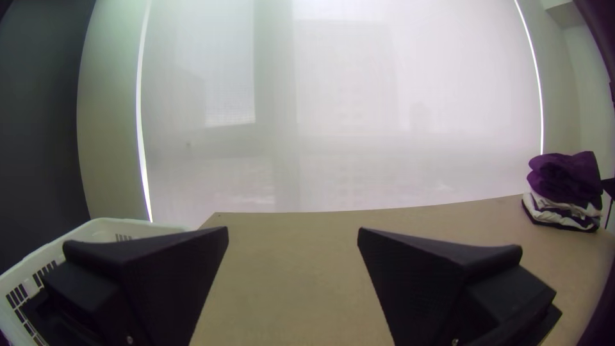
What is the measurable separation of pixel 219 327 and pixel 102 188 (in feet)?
3.313

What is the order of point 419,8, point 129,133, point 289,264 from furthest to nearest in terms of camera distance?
1. point 129,133
2. point 419,8
3. point 289,264

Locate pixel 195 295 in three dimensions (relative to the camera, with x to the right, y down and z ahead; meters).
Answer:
(-0.038, 0.047, 0.072)

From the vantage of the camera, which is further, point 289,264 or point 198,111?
point 198,111

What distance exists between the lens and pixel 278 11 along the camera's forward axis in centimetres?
55.2

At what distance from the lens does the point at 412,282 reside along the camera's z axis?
6.2 centimetres

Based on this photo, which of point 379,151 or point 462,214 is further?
point 379,151

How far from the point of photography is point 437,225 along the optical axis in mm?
367

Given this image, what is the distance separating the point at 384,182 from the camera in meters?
0.671

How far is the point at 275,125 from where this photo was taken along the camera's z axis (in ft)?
2.125

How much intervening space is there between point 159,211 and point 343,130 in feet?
2.416

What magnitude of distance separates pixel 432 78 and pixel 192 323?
81.8cm

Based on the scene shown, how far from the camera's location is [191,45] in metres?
0.591

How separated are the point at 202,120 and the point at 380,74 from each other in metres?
0.579

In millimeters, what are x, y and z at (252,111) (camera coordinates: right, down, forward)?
(-120, -197, 640)

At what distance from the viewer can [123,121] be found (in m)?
0.682

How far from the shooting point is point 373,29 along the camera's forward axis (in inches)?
21.61

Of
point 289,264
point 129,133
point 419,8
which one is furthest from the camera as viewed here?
point 129,133

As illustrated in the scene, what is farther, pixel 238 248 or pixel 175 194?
pixel 175 194

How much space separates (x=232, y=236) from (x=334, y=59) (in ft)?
1.817

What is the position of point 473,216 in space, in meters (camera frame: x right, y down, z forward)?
(0.415, 0.091, 0.372)

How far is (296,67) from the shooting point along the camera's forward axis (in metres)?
0.598

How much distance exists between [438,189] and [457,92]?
1.174 feet
